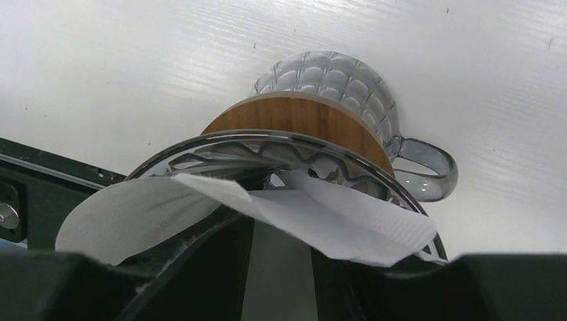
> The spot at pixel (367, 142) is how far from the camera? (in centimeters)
13.8 cm
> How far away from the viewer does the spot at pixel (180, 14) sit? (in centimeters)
24.3 cm
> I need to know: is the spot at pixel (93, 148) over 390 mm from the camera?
No
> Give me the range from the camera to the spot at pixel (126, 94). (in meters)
0.273 m
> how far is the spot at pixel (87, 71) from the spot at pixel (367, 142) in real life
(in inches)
9.6 in
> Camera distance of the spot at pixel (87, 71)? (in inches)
10.7 in
